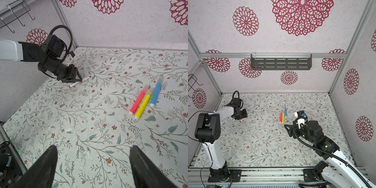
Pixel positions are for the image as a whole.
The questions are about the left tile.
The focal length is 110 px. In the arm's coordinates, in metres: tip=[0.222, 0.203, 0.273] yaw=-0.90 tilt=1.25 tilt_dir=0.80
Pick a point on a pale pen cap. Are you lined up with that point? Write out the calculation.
Pale pen cap: pixel (160, 78)
Spot straight below the gripper: (128, 181)
Gap right in the image ≈ 0.192 m
Gap up in the image ≈ 0.285 m
Image right, in the arm's axes = (cos(yaw), sin(yaw)) = (cos(-0.90), sin(-0.90)) = (0.622, -0.783)
Image up, in the arm's axes = (-sin(yaw), cos(yaw)) = (0.783, 0.622)
Move = gap right * image right + gap up * image up = 0.192 * (0.622, -0.783) + 0.285 * (0.783, 0.622) = (0.343, 0.027) m
Goal = tip + move = (0.222, 0.203) + (0.343, 0.027) = (0.565, 0.230) m
Length of the move = sqrt(0.343^2 + 0.027^2) = 0.344 m
Lined up (within 0.02 m)? 0.344 >= 0.02, so no
